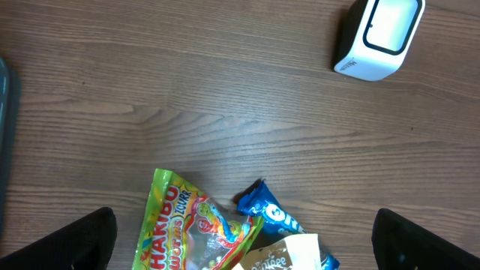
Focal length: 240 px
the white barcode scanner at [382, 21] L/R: right
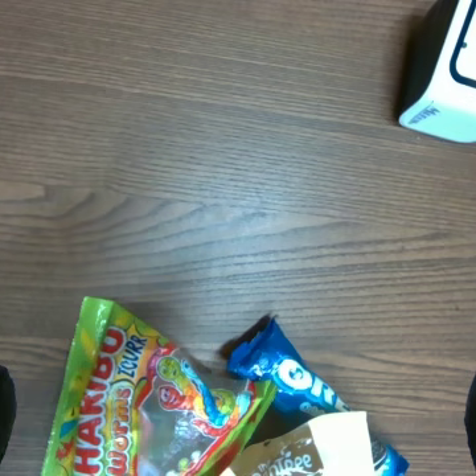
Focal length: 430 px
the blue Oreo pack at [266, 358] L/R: right
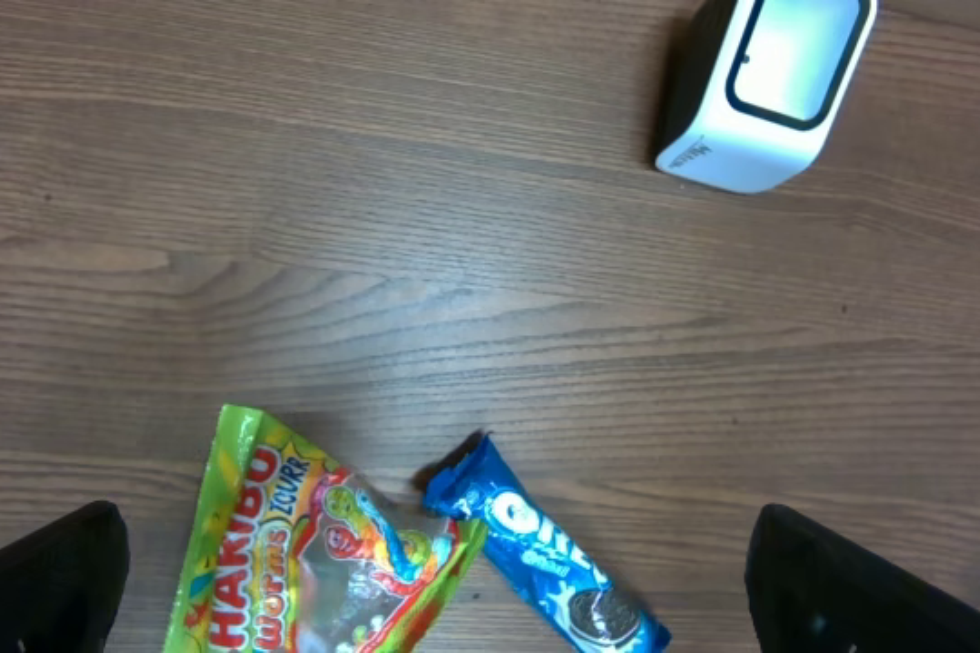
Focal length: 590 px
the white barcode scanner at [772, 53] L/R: right
